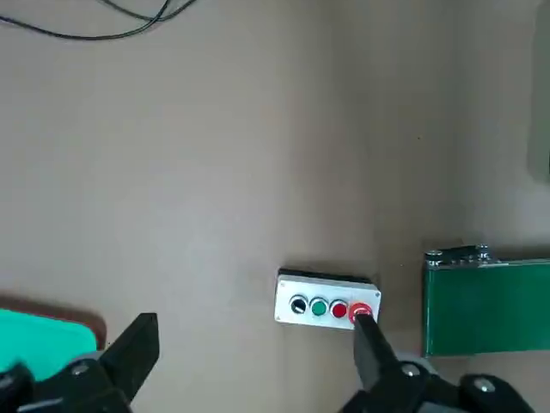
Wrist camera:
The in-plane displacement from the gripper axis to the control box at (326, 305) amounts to 8.3 cm right and 14.8 cm down.
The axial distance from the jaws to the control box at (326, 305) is 36.7 cm.
